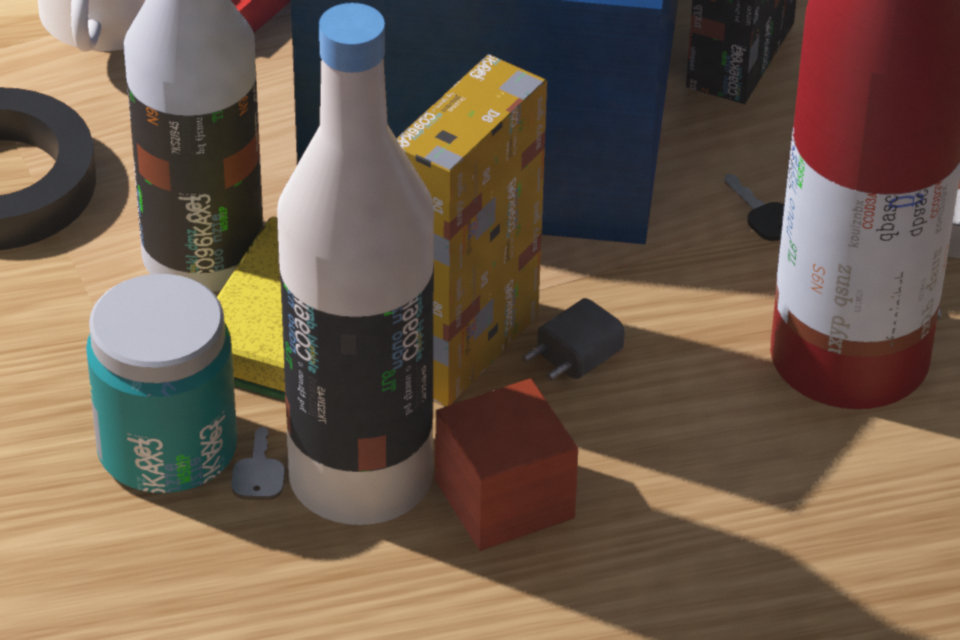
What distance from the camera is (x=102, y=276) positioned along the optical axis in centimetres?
176.3

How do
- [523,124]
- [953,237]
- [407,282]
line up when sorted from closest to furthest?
[407,282], [523,124], [953,237]

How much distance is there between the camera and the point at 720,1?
1.83 meters

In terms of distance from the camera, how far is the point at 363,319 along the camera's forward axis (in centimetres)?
152.8

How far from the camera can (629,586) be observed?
1603 mm

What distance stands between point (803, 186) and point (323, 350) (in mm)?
266

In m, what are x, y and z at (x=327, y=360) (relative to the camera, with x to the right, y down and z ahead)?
(-0.075, 0.020, 1.551)

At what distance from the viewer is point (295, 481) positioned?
1.64 m

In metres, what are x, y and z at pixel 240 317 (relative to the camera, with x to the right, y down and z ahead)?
(-0.130, -0.001, 1.701)

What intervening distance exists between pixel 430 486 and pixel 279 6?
410 millimetres

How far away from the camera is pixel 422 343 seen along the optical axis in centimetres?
156.5

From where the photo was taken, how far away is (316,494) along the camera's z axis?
5.332 ft

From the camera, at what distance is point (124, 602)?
159.1cm

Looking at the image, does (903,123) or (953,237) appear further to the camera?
(953,237)

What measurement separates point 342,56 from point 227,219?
0.30 meters

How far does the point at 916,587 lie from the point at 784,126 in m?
0.36

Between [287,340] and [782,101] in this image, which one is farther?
[782,101]
